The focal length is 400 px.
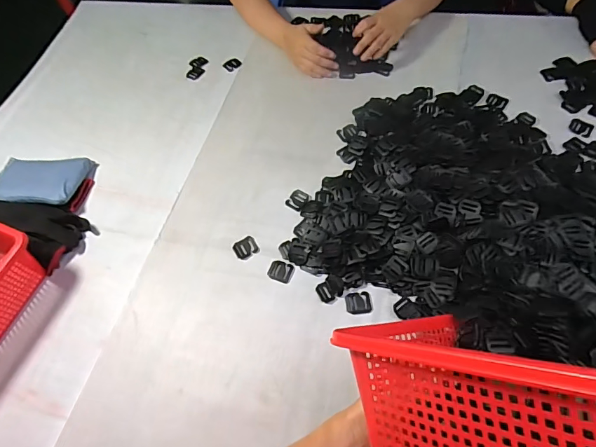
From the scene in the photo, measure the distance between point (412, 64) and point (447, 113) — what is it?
15.5cm

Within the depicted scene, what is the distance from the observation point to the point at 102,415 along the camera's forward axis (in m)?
0.524

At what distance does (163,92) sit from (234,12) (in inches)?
10.46

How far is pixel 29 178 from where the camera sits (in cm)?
69.6

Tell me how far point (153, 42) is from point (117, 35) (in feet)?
0.346

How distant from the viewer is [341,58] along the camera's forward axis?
0.813m

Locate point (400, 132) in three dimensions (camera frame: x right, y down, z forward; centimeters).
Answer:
(17.3, -15.4, 67.0)

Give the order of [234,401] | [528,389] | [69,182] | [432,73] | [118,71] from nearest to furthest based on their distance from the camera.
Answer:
[528,389]
[234,401]
[69,182]
[432,73]
[118,71]

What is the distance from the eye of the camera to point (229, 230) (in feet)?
2.142

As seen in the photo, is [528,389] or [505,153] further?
[505,153]

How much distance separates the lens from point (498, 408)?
0.771ft

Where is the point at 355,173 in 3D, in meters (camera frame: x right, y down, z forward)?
(0.095, -0.084, 0.660)

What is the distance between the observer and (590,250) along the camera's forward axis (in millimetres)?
537

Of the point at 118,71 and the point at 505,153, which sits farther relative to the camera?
the point at 118,71

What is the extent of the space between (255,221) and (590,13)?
76.5 cm

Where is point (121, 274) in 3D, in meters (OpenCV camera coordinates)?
(-0.282, 0.083, 0.633)

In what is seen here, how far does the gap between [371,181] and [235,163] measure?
25.0cm

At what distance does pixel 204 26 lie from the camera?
0.896 meters

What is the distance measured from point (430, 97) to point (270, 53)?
0.350 metres

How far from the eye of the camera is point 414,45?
0.813 m

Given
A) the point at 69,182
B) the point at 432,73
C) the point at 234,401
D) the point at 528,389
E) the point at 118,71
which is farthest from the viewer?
the point at 118,71

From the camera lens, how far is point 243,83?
0.822 metres

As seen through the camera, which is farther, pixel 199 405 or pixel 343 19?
pixel 343 19
